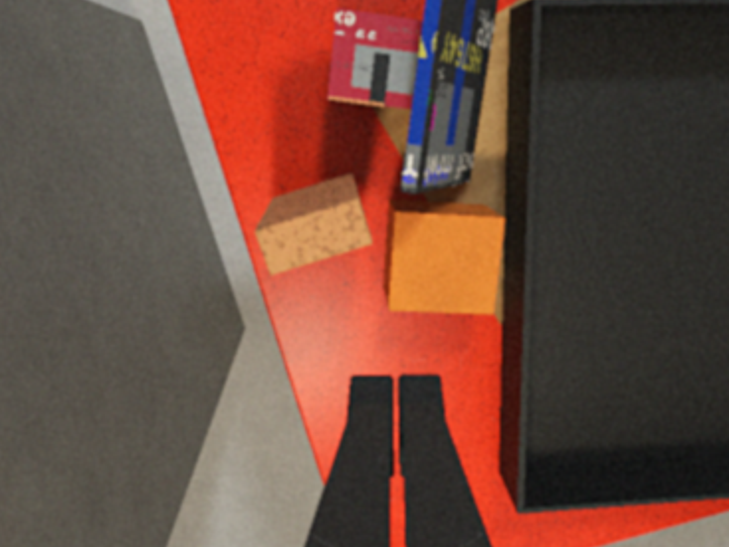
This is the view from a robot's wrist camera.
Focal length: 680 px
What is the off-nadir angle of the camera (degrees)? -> 15 degrees.
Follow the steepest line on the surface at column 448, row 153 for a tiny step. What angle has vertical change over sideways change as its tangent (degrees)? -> 63 degrees.
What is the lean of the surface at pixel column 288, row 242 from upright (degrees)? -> 90 degrees.
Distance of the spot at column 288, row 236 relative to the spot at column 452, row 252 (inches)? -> 4.3 in.
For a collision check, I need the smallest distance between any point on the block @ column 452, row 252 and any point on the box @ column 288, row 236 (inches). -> 0.6 in.
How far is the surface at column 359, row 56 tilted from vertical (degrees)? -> 90 degrees.
